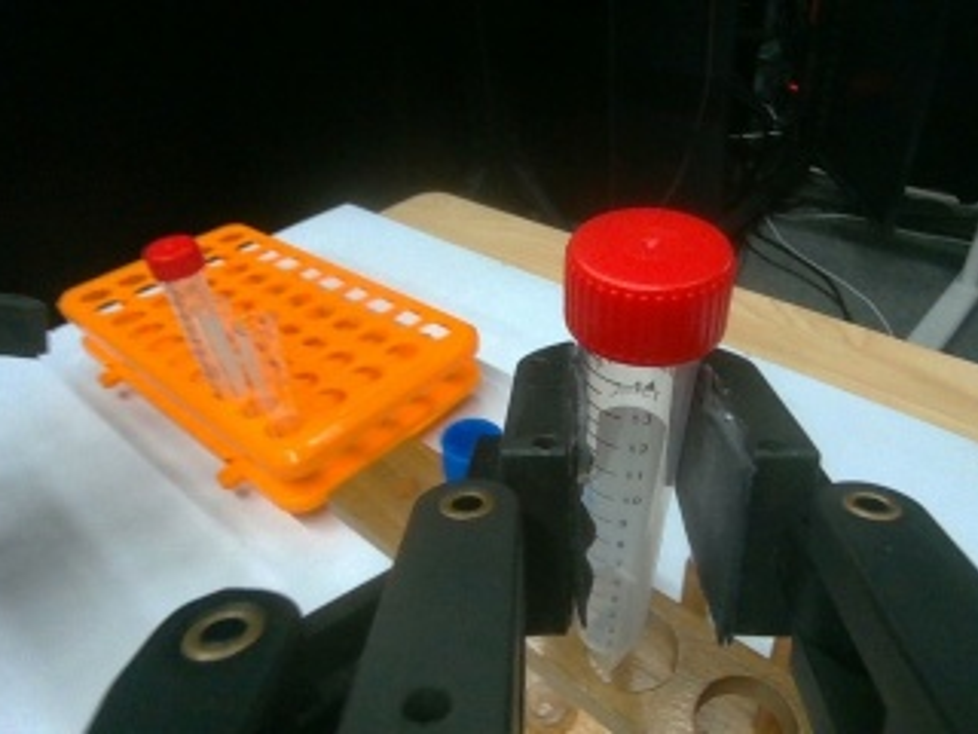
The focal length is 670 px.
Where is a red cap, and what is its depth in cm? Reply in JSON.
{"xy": [649, 255], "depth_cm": 7.0}
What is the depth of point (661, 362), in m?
0.072
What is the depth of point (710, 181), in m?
1.554
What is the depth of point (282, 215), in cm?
129.6
